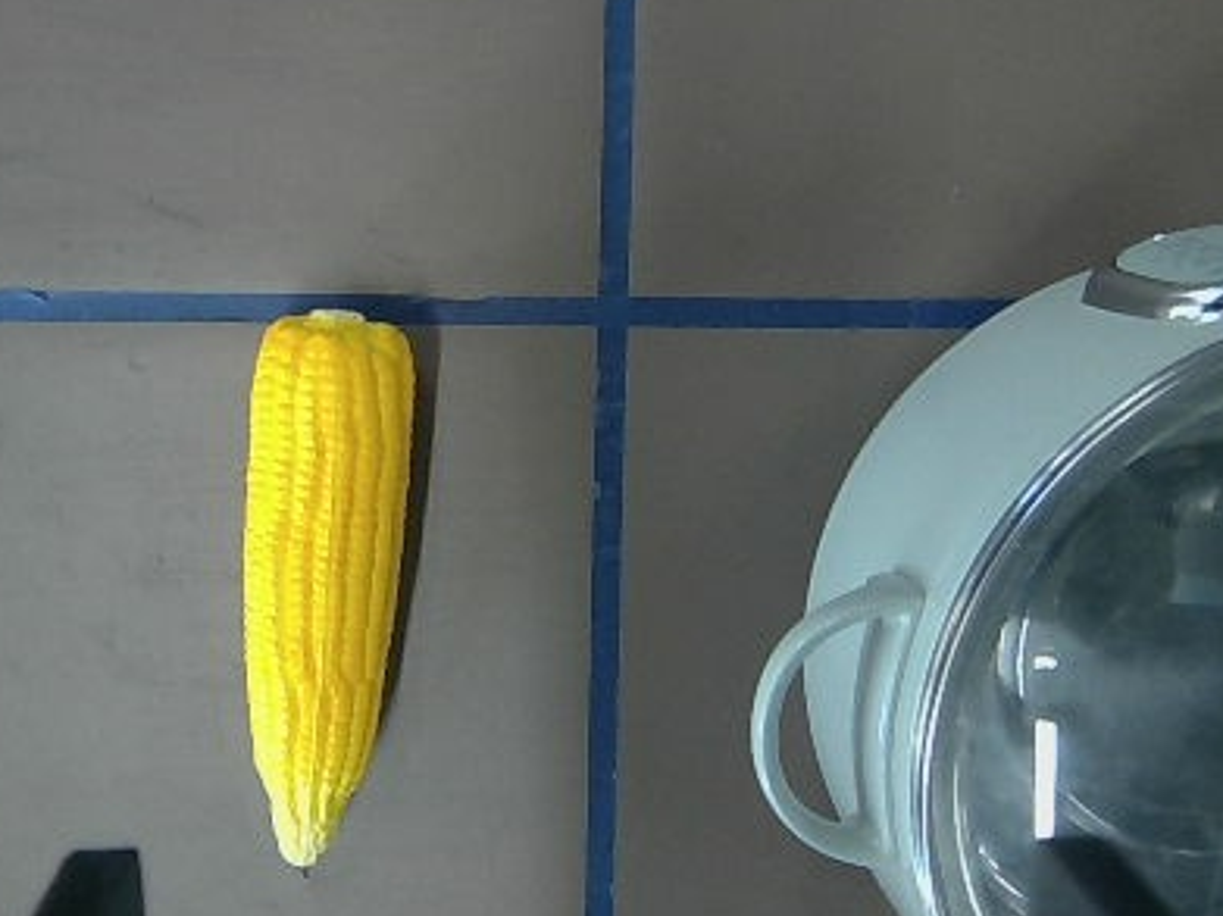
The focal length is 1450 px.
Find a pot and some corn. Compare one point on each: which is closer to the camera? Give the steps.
Pot: at (924, 514), depth ≈ 39.0 cm
Corn: at (329, 570), depth ≈ 44.2 cm
Depths: 39.0 < 44.2
Closer: pot
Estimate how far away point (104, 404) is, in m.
0.483
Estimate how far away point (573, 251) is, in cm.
47.4
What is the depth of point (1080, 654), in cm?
43.4
